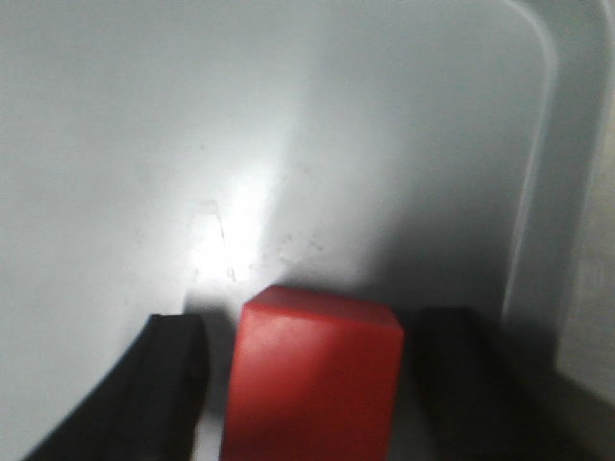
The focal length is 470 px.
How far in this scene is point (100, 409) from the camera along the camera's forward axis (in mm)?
76

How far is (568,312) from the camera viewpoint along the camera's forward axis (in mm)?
126

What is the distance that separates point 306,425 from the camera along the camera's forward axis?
9.7cm

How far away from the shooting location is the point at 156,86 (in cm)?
15.4

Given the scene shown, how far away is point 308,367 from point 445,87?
0.308 ft

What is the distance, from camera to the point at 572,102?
0.450ft

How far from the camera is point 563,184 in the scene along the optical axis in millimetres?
134

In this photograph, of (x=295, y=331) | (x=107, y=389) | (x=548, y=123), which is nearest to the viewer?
(x=107, y=389)

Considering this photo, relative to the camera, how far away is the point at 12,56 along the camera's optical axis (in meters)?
0.16

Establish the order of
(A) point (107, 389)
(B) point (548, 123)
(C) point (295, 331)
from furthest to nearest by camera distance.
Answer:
(B) point (548, 123), (C) point (295, 331), (A) point (107, 389)

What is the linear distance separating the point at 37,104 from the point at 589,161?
0.545ft

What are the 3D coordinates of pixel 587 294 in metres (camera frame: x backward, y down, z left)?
(-0.144, 0.024, -0.082)

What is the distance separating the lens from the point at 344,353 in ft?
0.34

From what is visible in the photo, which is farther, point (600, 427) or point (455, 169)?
point (455, 169)

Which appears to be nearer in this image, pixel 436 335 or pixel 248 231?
pixel 436 335

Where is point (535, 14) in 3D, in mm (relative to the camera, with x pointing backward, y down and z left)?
(-145, -60, -68)

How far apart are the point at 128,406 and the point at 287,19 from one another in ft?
0.39

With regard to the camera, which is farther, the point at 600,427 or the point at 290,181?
the point at 290,181

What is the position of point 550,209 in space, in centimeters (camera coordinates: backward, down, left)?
(-13.6, -0.1, -6.8)

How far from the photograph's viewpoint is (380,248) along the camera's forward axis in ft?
0.48

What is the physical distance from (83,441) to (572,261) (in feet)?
0.39

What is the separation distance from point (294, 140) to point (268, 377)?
2.95 inches

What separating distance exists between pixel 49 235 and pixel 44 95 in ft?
0.15
